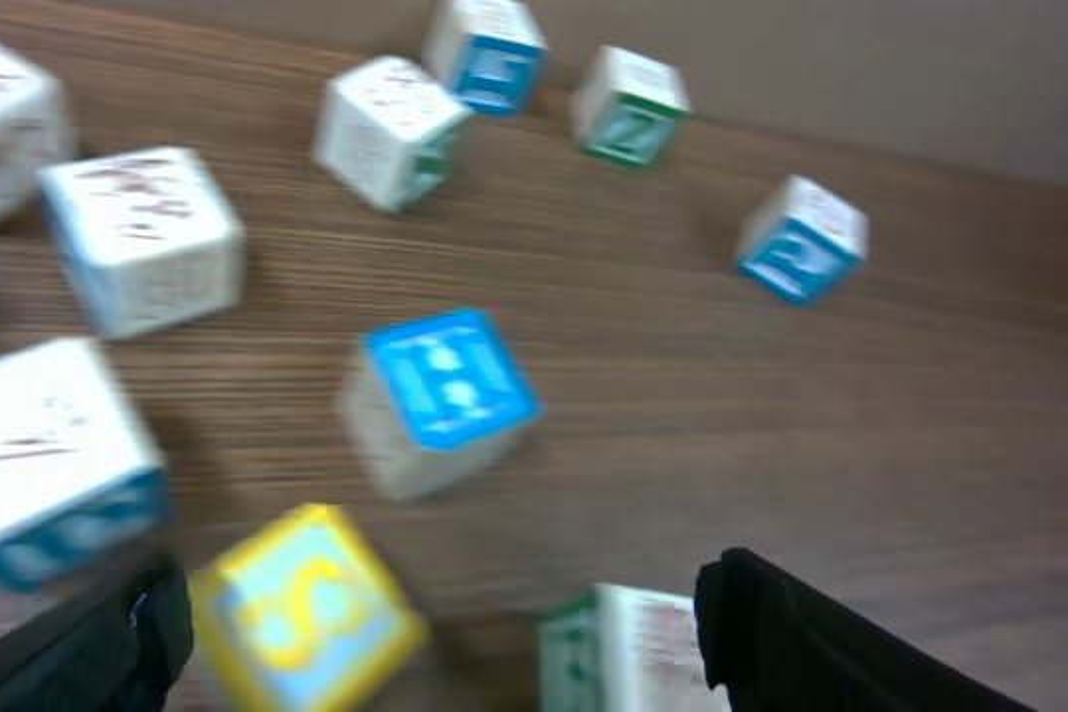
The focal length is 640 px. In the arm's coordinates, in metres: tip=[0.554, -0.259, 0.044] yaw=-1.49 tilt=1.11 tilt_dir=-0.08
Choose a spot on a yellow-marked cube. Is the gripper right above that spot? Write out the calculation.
Yellow-marked cube: pixel (305, 614)
Going straight down, the gripper lands at: (411, 616)
Gap right in the image ≈ -0.018 m
Gap up in the image ≈ -0.002 m
Image right, in the arm's axes = (cos(yaw), sin(yaw)) = (cos(-1.49), sin(-1.49)) = (0.081, -0.997)
Image up, in the arm's axes = (-sin(yaw), cos(yaw)) = (0.997, 0.081)
Move = gap right * image right + gap up * image up = -0.018 * (0.081, -0.997) + (-0.002) * (0.997, 0.081) = (-0.003, 0.018) m
Goal = tip + move = (0.554, -0.259) + (-0.003, 0.018) = (0.551, -0.241) m
Distance to move = sqrt((-0.003)^2 + 0.018^2) = 0.018 m
Lined up (within 0.02 m)? 0.018 < 0.02, so yes
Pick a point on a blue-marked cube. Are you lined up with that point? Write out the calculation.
Blue-marked cube: pixel (444, 396)
Going straight down, the gripper lands at: (411, 616)
Gap right in the image ≈ 0.005 m
Gap up in the image ≈ 0.046 m
Image right, in the arm's axes = (cos(yaw), sin(yaw)) = (cos(-1.49), sin(-1.49)) = (0.081, -0.997)
Image up, in the arm's axes = (-sin(yaw), cos(yaw)) = (0.997, 0.081)
Move = gap right * image right + gap up * image up = 0.005 * (0.081, -0.997) + 0.046 * (0.997, 0.081) = (0.046, -0.001) m
Goal = tip + move = (0.554, -0.259) + (0.046, -0.001) = (0.600, -0.260) m
Distance to move = sqrt(0.046^2 + (-0.001)^2) = 0.046 m
Lined up (within 0.02 m)? 0.046 >= 0.02, so no
